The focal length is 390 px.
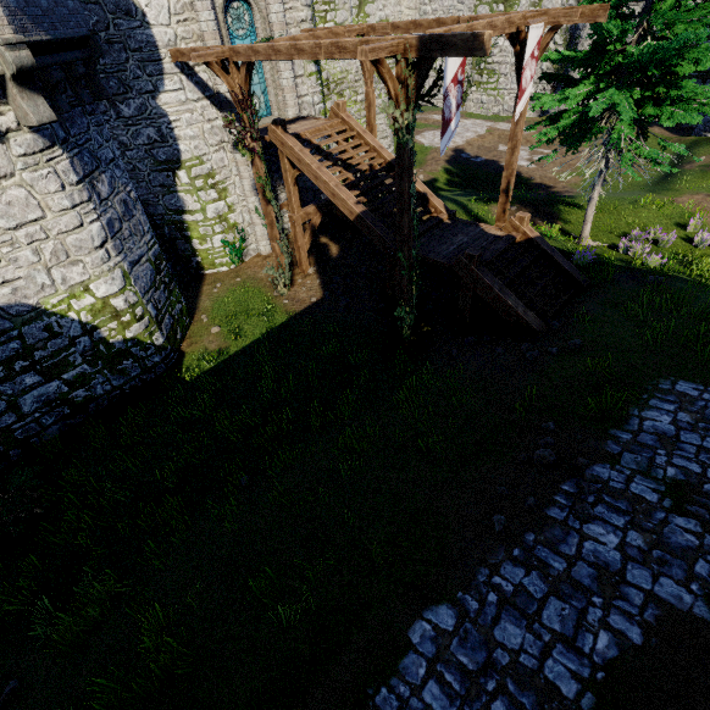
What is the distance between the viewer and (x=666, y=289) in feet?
36.7

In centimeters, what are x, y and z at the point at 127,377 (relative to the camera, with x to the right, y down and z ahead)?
(-712, 71, 1212)

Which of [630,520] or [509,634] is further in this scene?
[630,520]

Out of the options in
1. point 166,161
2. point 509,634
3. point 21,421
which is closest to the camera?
point 509,634

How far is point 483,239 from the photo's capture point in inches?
504

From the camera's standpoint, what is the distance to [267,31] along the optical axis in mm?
15021

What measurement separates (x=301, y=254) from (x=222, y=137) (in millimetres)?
5295

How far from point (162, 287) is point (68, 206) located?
154 inches

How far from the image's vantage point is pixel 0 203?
27.8 feet

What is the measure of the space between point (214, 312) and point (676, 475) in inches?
571

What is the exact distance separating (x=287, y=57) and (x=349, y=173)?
4.43 metres

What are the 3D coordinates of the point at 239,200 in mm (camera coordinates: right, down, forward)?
(-4988, -6643, 16947)

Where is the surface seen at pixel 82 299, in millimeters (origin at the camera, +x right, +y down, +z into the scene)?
(-7255, -1473, 10353)

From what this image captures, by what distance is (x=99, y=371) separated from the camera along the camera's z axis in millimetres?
11411

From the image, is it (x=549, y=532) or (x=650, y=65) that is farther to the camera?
(x=650, y=65)

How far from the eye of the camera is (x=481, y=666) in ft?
14.1

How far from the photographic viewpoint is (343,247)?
17.8 metres

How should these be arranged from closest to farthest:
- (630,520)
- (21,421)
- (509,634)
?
(509,634) < (630,520) < (21,421)

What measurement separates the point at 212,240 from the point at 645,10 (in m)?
16.2

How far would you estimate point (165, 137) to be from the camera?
14339 mm

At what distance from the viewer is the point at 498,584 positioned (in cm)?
486

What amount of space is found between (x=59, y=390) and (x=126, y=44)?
36.4 ft

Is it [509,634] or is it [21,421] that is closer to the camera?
[509,634]
